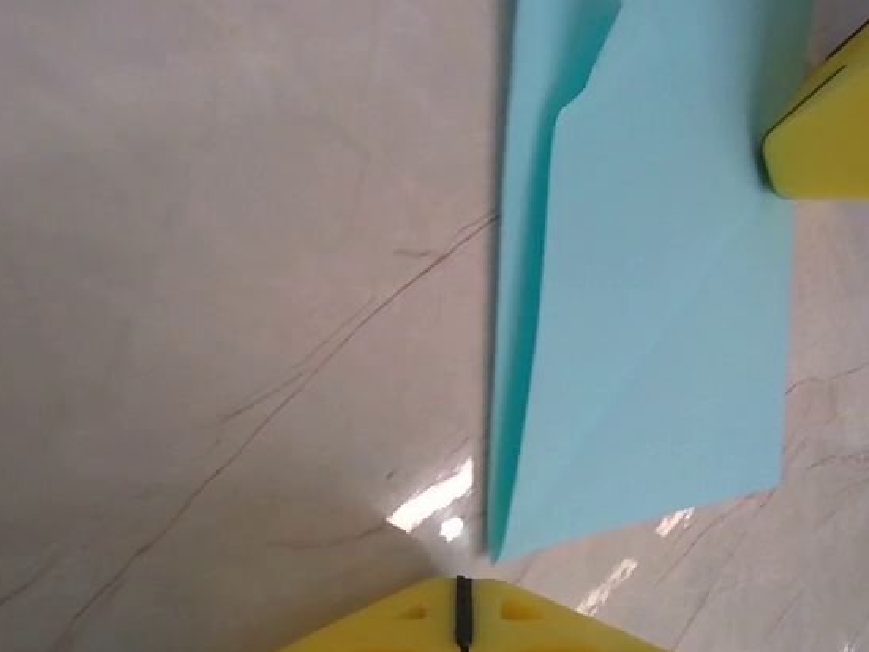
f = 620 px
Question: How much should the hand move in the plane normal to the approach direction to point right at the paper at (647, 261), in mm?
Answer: right 35 mm and up 41 mm

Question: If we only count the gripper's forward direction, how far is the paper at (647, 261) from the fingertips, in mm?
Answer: 49 mm

